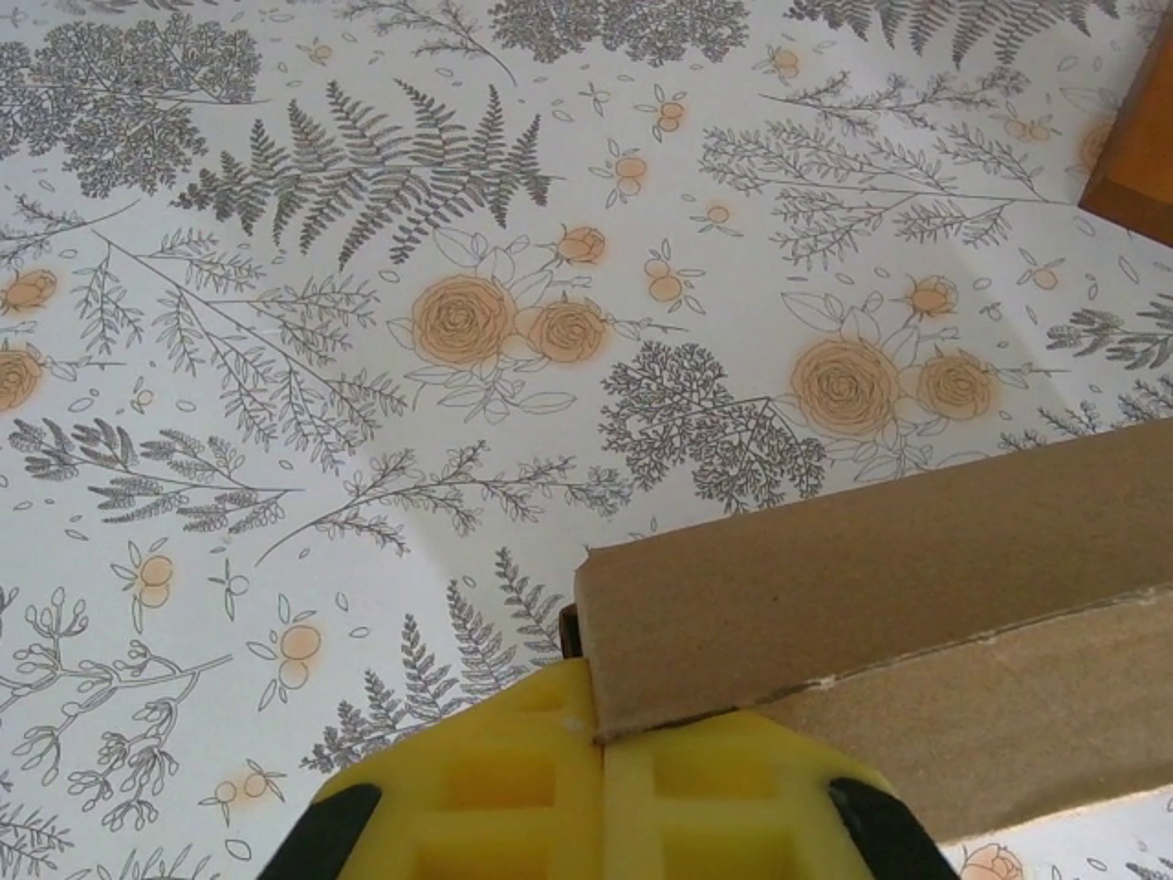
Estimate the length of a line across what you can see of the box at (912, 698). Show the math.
Physical size ≈ 5.6 cm
Edges: (864, 487), (944, 839)
Apparent size = √((944 - 864)² + (839 - 487)²) = 361 px
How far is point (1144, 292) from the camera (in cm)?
28.0
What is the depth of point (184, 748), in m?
0.222
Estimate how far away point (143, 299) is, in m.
0.280
